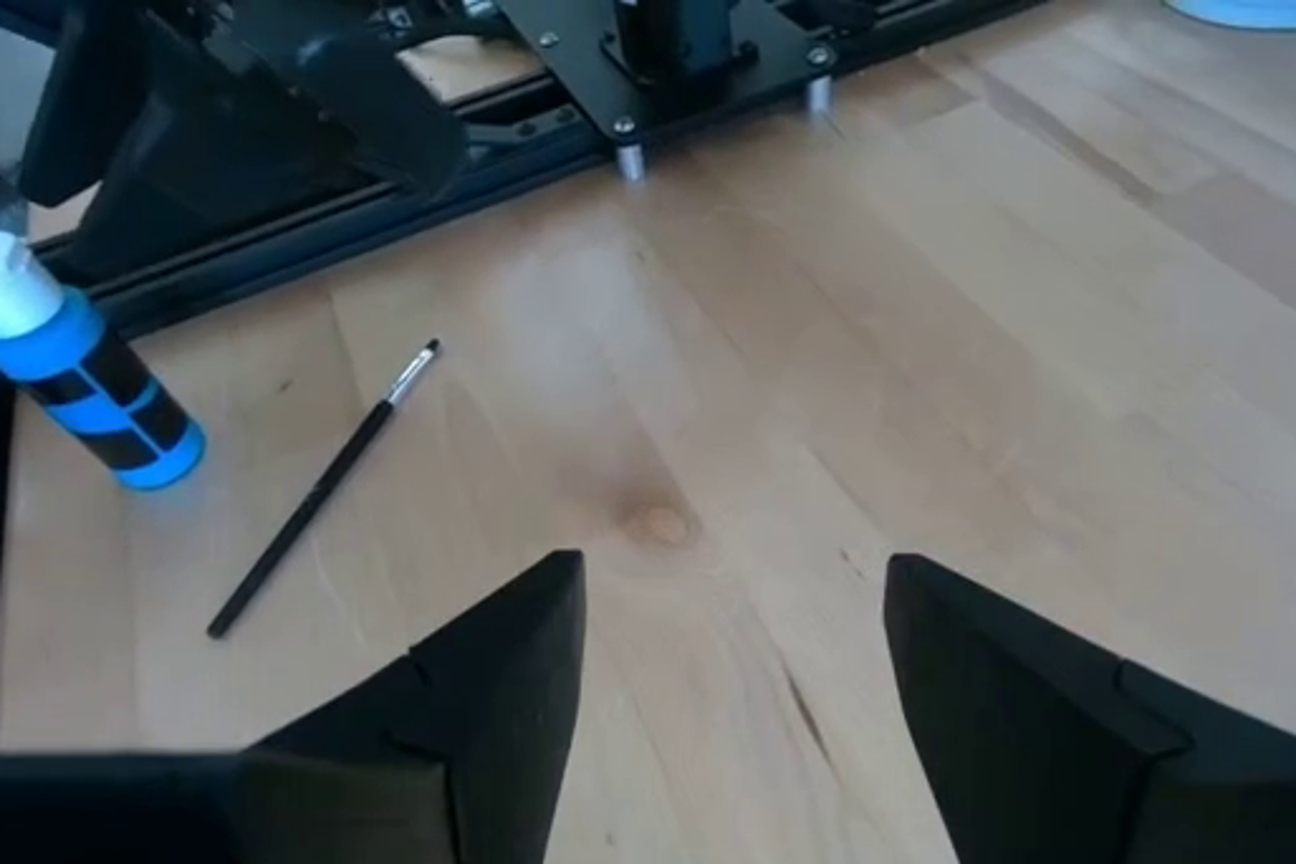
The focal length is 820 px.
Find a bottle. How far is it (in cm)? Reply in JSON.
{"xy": [79, 380], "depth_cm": 27.0}
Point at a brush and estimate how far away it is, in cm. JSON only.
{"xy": [322, 493], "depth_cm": 29.9}
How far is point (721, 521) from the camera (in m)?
0.276
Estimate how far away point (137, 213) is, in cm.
22.4
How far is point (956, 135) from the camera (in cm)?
39.4
